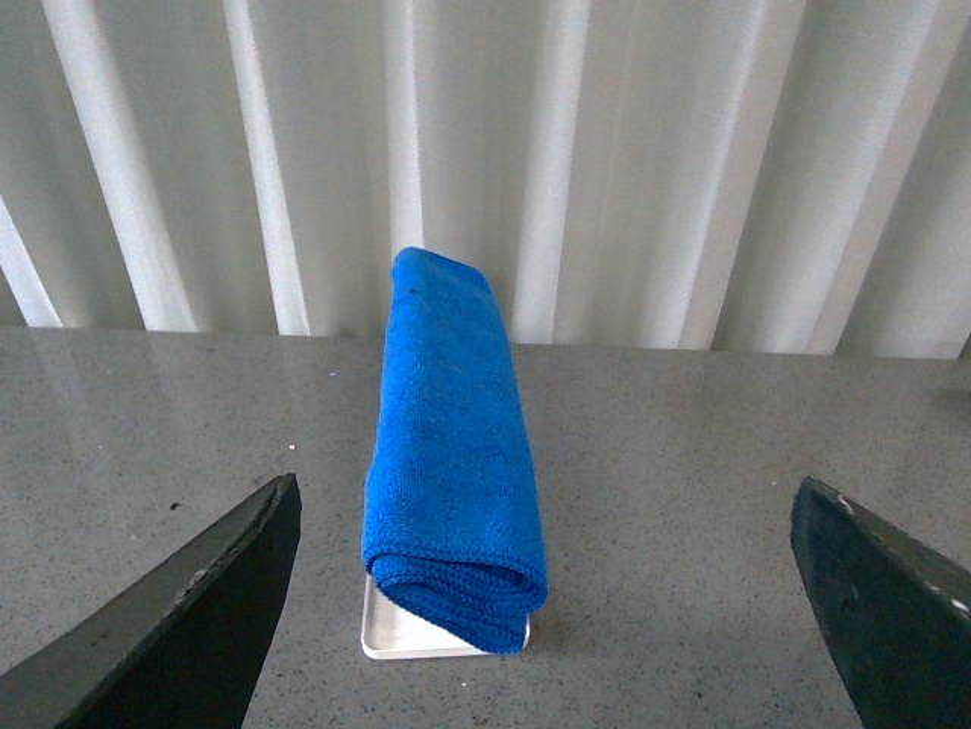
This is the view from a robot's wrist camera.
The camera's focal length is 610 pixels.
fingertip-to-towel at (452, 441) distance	247 mm
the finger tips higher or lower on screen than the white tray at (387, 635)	higher
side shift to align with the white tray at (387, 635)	71 mm to the left
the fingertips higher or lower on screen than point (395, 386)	lower
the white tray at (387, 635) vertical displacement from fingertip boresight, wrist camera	269 mm down
